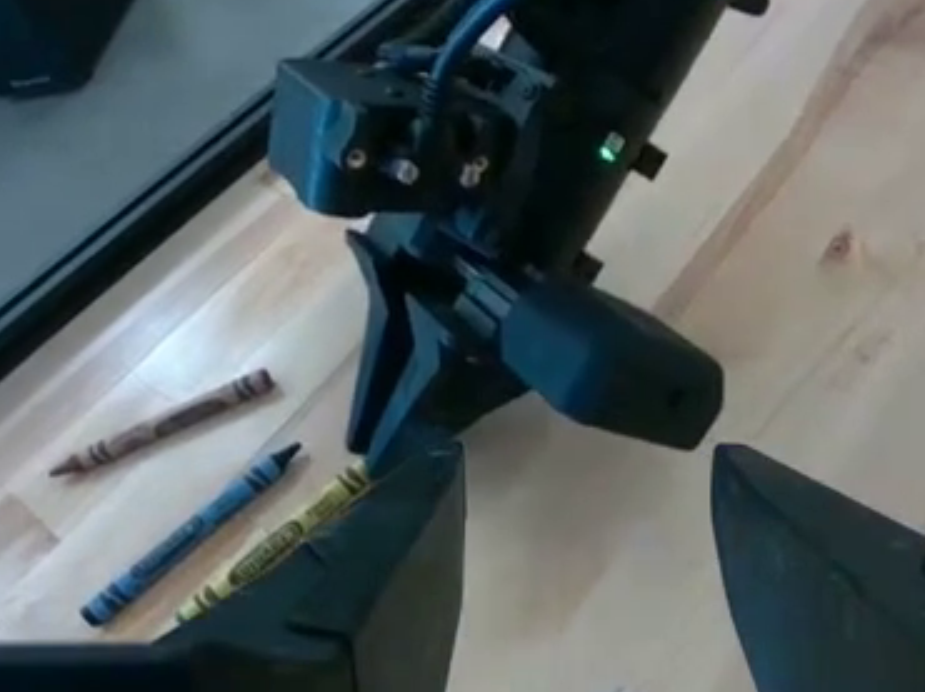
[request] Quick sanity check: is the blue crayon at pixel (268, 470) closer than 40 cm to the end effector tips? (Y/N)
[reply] Y.
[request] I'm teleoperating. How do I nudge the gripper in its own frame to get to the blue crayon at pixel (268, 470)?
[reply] 10.2 cm left / 9.2 cm down / 16.6 cm forward.
